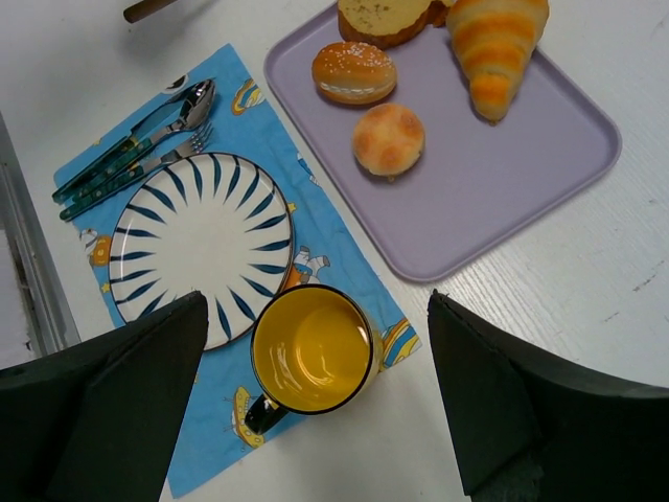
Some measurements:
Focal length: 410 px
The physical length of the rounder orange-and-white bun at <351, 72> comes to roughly 8.1 cm.
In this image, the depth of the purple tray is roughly 36.3 cm.
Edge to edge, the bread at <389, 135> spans 6.4 cm.
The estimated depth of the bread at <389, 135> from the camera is 35.4 cm.
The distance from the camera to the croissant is 34.2 cm.
